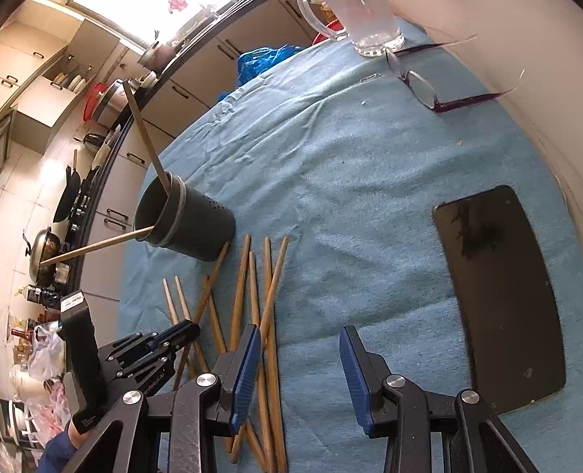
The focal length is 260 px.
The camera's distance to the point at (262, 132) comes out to 347 millimeters.
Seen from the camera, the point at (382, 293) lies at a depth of 181 millimeters.
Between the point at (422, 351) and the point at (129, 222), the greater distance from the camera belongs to the point at (129, 222).
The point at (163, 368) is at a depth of 187 millimeters.
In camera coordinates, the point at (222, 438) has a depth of 203 millimeters.
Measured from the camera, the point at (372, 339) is 172 millimeters away.
